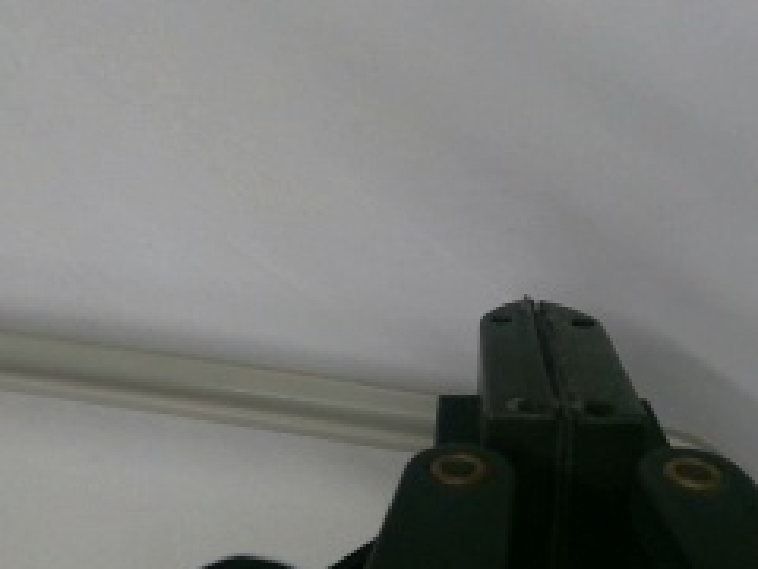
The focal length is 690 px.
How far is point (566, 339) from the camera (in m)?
0.10
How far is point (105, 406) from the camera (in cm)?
13.1
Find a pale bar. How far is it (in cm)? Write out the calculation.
Pixel: (112, 371)
Edges: (110, 403), (118, 350)
Span in the image = sqrt((118 - 110)^2 + (403 - 350)^2) = 54 px
Physical span: about 1.0 cm
Distance = focal length * physical span / span in the image = 690 * 1.0 / 54 = 12.8 cm
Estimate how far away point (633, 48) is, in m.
0.15
